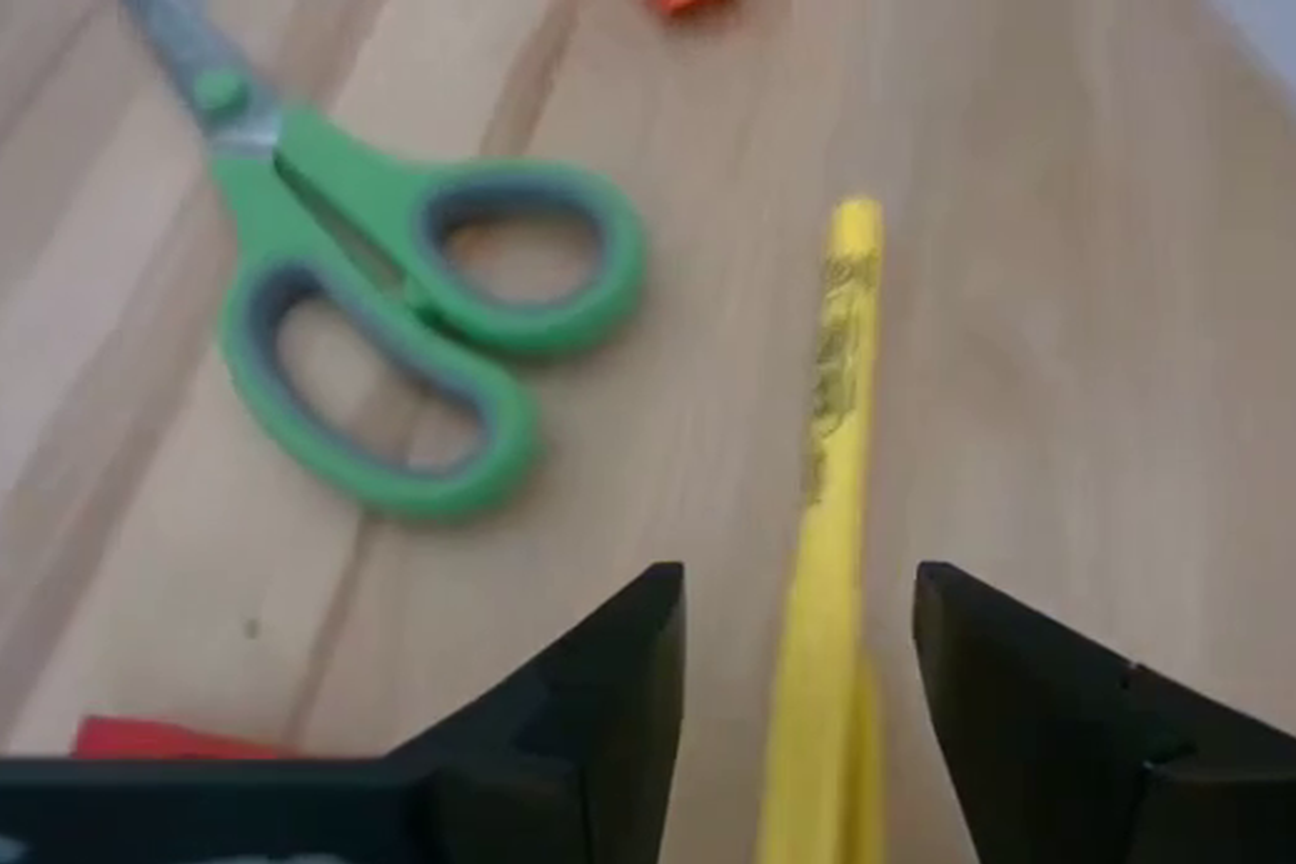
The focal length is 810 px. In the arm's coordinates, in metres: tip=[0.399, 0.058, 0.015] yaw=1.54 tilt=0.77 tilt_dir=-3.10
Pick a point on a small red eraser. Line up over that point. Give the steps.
Small red eraser: at (113, 737)
Where the gripper would land: (797, 619)
Error right in the picture ~ -0.106 m
Error up in the picture ~ -0.017 m
Picture right, in the arm's axes = (cos(yaw), sin(yaw)) = (cos(1.54), sin(1.54)) = (0.031, 1.000)
Picture up, in the arm's axes = (-sin(yaw), cos(yaw)) = (-1.000, 0.031)
Move = error right * picture right + error up * picture up = -0.106 * (0.031, 1.000) + (-0.017) * (-1.000, 0.031) = (0.014, -0.107) m
Target = tip + move = (0.399, 0.058) + (0.014, -0.107) = (0.413, -0.049) m
Length of the move = sqrt(0.014**2 + (-0.107)**2) = 0.108 m
Lined up already (within 0.02 m)? 0.108 >= 0.02, so no
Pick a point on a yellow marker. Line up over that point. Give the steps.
Yellow marker: at (820, 857)
Where the gripper would land: (797, 619)
Error right in the picture ~ 0.002 m
Error up in the picture ~ -0.033 m
Picture right, in the arm's axes = (cos(yaw), sin(yaw)) = (cos(1.54), sin(1.54)) = (0.031, 1.000)
Picture up, in the arm's axes = (-sin(yaw), cos(yaw)) = (-1.000, 0.031)
Move = error right * picture right + error up * picture up = 0.002 * (0.031, 1.000) + (-0.033) * (-1.000, 0.031) = (0.033, 0.001) m
Target = tip + move = (0.399, 0.058) + (0.033, 0.001) = (0.432, 0.059) m
Length of the move = sqrt(0.033**2 + 0.001**2) = 0.033 m
Lined up already (within 0.02 m)? 0.033 >= 0.02, so no
